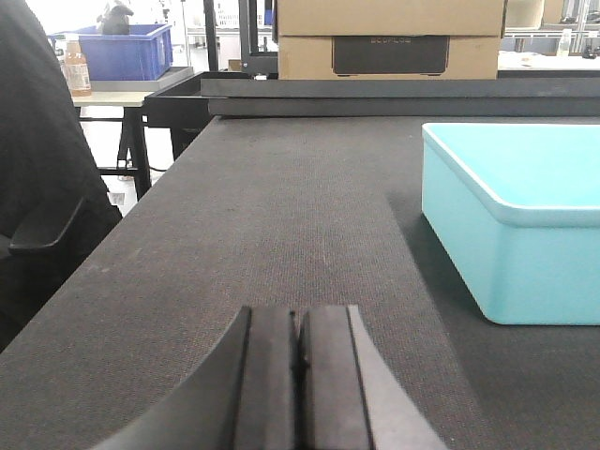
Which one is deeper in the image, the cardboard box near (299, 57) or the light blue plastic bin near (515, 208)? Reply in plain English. I'd go with the cardboard box.
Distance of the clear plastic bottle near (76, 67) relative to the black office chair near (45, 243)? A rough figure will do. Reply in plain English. About 929 millimeters.
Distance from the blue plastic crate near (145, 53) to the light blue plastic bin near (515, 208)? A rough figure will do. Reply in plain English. It's about 1497 millimeters.
